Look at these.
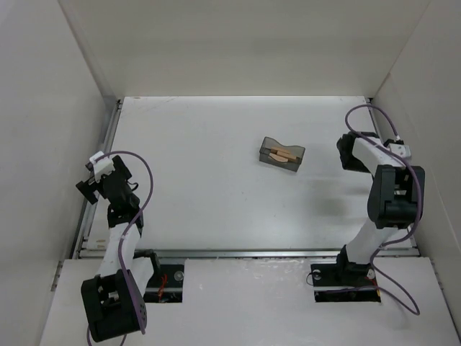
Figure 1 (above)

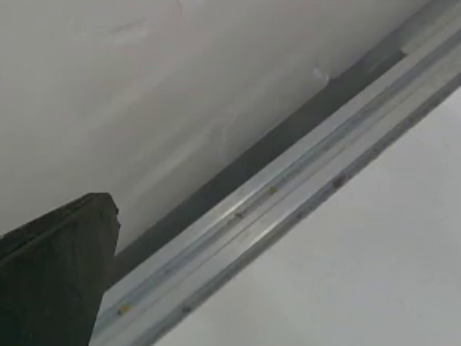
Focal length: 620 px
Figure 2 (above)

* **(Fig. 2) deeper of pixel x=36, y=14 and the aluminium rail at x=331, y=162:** the aluminium rail at x=331, y=162
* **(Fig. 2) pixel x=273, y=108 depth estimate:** 0.403 m
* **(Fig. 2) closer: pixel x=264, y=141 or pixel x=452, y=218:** pixel x=452, y=218
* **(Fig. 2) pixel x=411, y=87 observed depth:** 0.362 m
